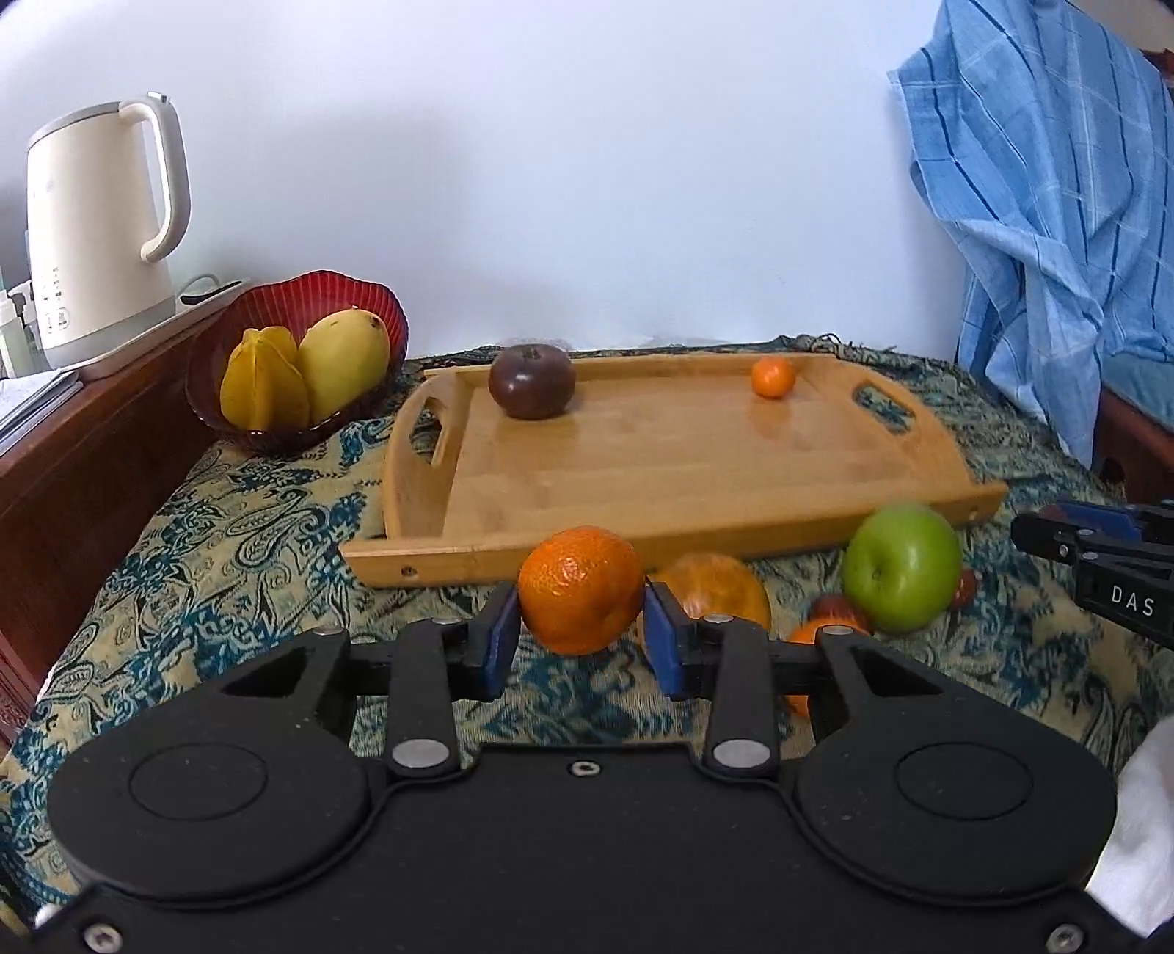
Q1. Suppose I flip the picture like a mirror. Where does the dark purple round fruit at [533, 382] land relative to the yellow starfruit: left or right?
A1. left

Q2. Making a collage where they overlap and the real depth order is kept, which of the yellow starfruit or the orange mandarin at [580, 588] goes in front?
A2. the orange mandarin

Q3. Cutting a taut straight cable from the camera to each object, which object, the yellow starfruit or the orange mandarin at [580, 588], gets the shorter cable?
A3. the orange mandarin

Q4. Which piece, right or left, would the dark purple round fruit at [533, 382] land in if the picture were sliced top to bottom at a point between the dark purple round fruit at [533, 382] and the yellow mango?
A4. right

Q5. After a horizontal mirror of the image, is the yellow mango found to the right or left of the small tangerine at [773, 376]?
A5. right

